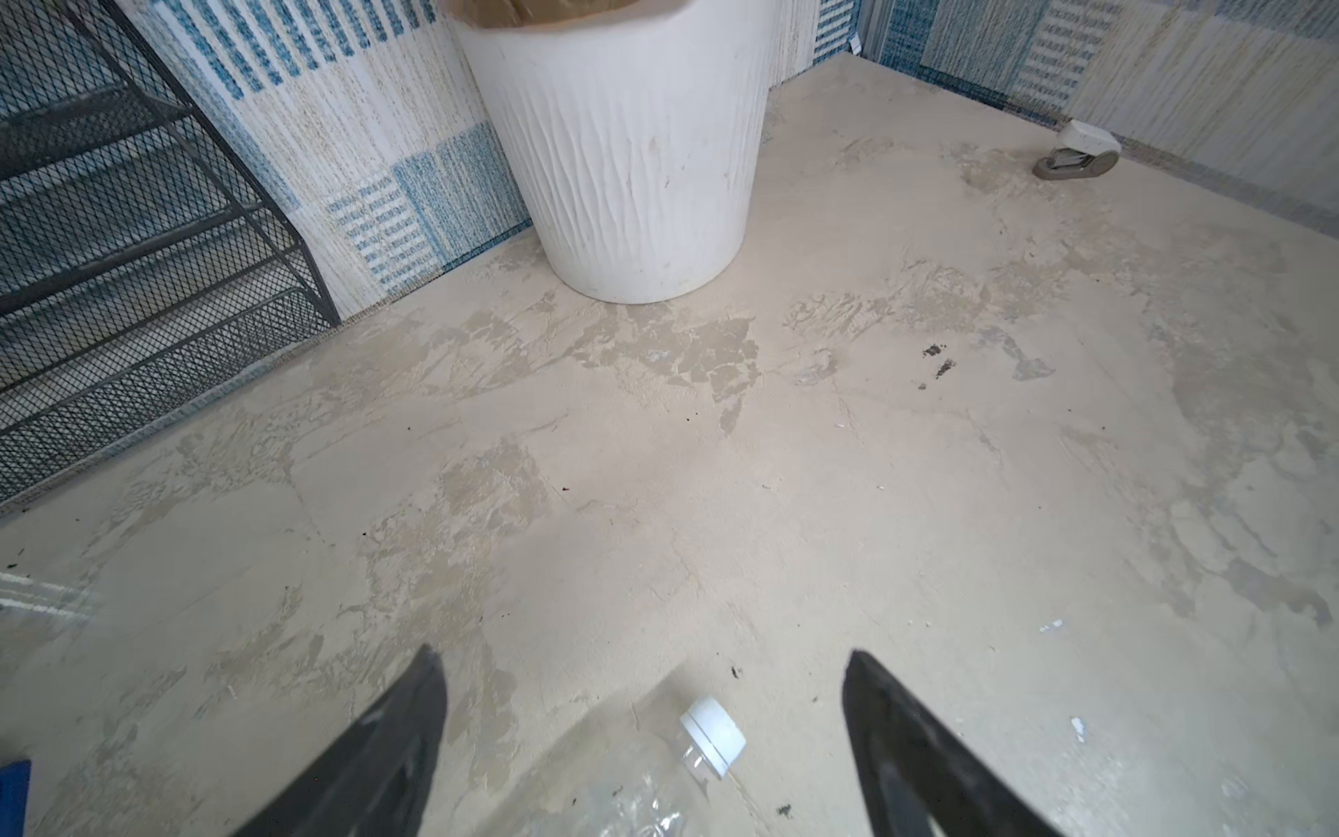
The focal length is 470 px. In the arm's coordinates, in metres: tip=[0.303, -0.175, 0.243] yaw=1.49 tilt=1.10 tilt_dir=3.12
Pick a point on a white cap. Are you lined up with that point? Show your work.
White cap: at (713, 730)
Spot straight below the gripper: (682, 731)
Gap right in the image ≈ 0.015 m
Gap up in the image ≈ -0.001 m
Image right, in the arm's axes = (cos(yaw), sin(yaw)) = (cos(1.49), sin(1.49)) = (0.081, 0.997)
Image up, in the arm's axes = (-sin(yaw), cos(yaw)) = (-0.997, 0.081)
Move = gap right × image right + gap up × image up = 0.015 × (0.081, 0.997) + (-0.001) × (-0.997, 0.081) = (0.002, 0.015) m
Goal = tip + move = (0.303, -0.175) + (0.002, 0.015) = (0.305, -0.160) m
Length of the move = √(0.002² + 0.015²) = 0.015 m
Lined up (within 0.02 m)? 0.015 < 0.02, so yes
